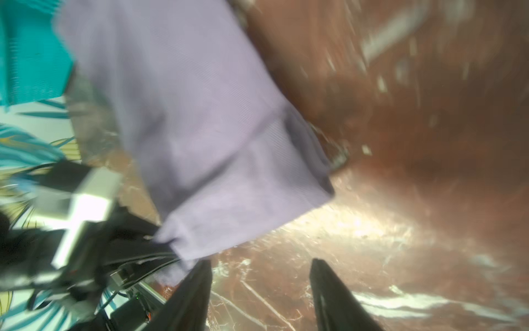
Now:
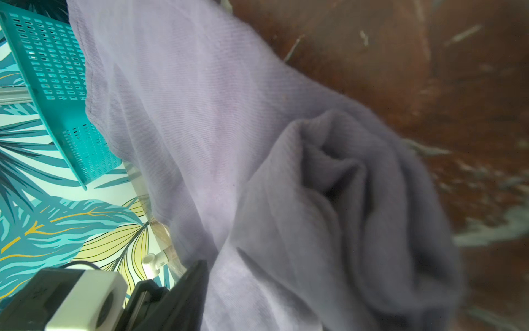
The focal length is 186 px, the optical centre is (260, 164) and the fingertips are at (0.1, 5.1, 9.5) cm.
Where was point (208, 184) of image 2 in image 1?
[191, 128]
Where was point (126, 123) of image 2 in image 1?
[111, 55]
